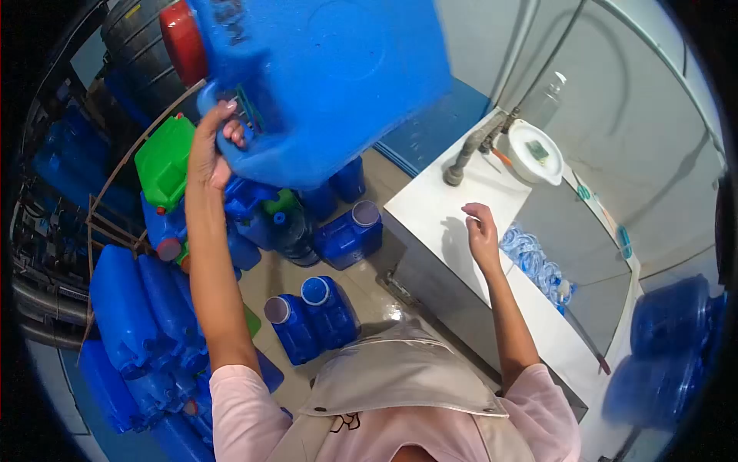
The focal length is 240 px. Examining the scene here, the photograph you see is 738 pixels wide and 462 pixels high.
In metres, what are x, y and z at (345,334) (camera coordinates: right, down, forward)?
(-0.112, 0.425, 0.908)

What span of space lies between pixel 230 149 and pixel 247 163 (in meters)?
0.029

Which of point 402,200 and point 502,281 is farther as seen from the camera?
point 402,200

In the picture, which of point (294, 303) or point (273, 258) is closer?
point (294, 303)

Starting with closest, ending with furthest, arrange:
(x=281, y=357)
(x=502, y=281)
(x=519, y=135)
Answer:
(x=502, y=281), (x=519, y=135), (x=281, y=357)

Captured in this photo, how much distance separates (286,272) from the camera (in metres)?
1.321

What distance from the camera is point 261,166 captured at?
24.6 centimetres

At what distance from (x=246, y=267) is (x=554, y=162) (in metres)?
1.534

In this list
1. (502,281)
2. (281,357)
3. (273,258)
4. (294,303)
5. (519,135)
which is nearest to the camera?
(502,281)

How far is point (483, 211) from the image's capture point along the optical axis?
1.319 feet

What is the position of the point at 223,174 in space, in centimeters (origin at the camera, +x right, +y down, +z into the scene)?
(-18.1, -6.8, 24.1)

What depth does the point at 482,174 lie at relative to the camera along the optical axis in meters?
0.599

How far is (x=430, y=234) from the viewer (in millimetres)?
531

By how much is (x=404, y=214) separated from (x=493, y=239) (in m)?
0.222

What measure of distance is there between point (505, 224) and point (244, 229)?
3.634ft

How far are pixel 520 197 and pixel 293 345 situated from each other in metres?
0.975

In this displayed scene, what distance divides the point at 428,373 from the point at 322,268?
1183 mm

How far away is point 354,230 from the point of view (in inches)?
41.34

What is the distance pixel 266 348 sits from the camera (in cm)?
115.6

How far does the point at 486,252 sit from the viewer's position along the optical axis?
1.223 feet

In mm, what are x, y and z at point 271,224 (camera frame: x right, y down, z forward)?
(-477, -27, 1038)

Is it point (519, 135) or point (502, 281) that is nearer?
point (502, 281)

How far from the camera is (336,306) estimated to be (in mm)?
952
